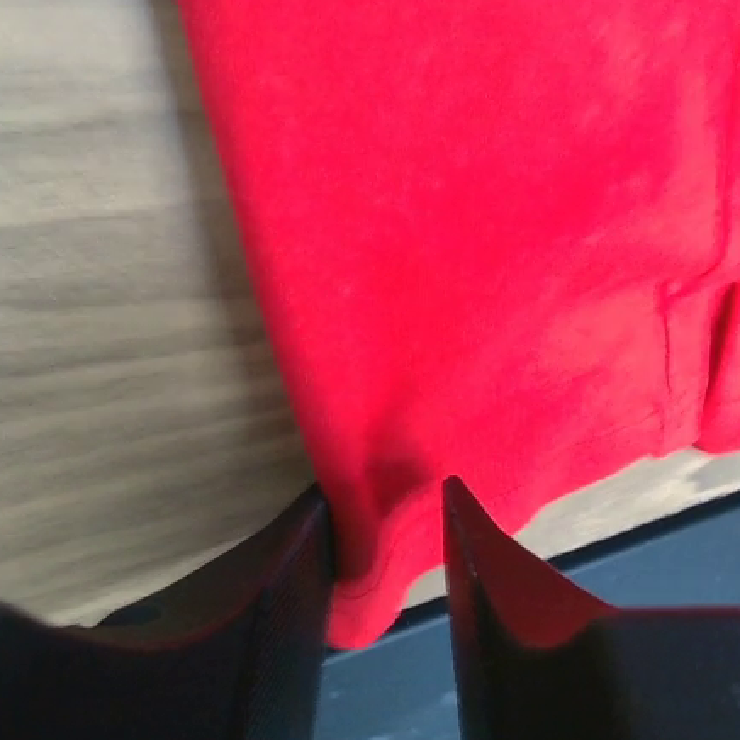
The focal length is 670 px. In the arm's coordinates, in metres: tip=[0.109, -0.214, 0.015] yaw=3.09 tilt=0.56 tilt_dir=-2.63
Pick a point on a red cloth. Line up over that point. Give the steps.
Red cloth: at (569, 236)
Where the gripper would land: (385, 490)
Error right in the picture ~ 0.045 m
Error up in the picture ~ 0.050 m
Picture right, in the arm's axes = (cos(yaw), sin(yaw)) = (cos(3.09), sin(3.09)) = (-0.999, 0.052)
Picture up, in the arm's axes = (-sin(yaw), cos(yaw)) = (-0.052, -0.999)
Move = error right * picture right + error up * picture up = 0.045 * (-0.999, 0.052) + 0.050 * (-0.052, -0.999) = (-0.048, -0.048) m
Goal = tip + move = (0.109, -0.214) + (-0.048, -0.048) = (0.061, -0.262) m
Length of the move = sqrt((-0.048)**2 + (-0.048)**2) = 0.068 m
Lined up already (within 0.02 m)? 0.068 >= 0.02, so no
